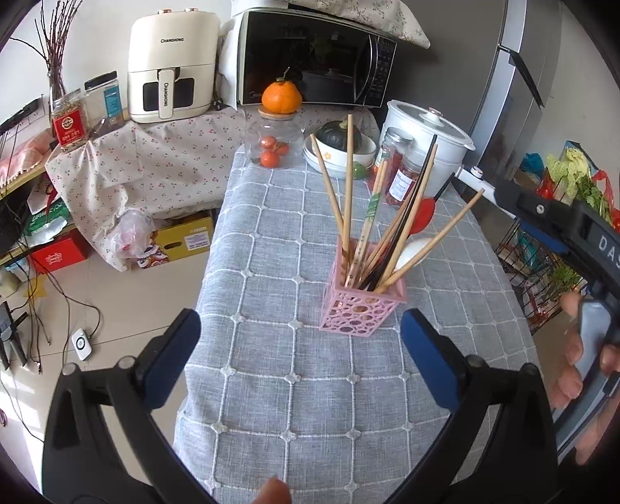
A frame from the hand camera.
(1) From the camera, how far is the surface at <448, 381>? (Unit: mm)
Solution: 60 millimetres.
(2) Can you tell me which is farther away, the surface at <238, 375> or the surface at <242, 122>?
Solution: The surface at <242, 122>.
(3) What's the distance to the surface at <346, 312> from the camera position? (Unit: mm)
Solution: 246 millimetres.
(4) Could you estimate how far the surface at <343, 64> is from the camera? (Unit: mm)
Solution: 498 millimetres.
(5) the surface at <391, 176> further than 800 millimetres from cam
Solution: No.
